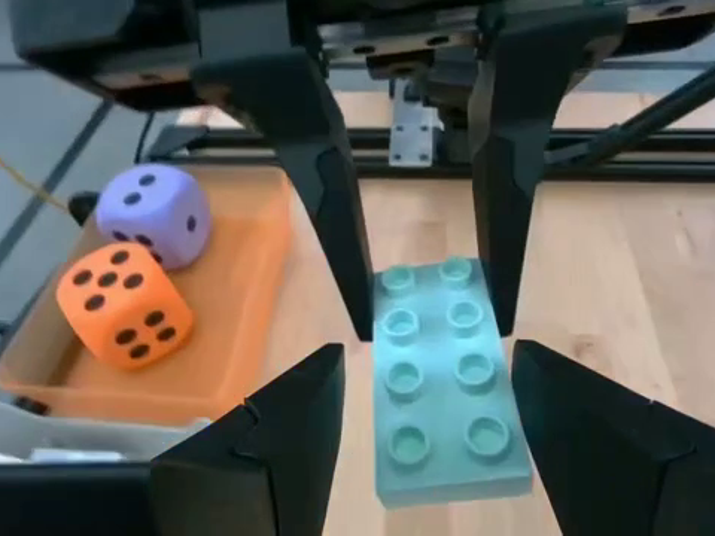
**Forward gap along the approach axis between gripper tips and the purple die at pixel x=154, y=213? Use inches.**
13.6 inches.

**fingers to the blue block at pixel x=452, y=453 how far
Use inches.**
0.8 inches.

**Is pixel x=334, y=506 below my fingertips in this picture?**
Yep.

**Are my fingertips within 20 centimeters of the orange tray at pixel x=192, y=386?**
Nope.

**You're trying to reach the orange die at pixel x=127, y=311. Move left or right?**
Left.

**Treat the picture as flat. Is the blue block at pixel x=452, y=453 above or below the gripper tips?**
Below.

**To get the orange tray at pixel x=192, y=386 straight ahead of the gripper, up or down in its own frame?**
Down.

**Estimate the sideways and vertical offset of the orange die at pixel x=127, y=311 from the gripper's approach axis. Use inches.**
8.4 inches to the left / 4.1 inches down.

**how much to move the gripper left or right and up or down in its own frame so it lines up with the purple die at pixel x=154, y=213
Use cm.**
22.4 centimeters to the left / 4.6 centimeters down.

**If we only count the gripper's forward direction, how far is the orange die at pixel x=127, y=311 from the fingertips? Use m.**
0.253 meters.

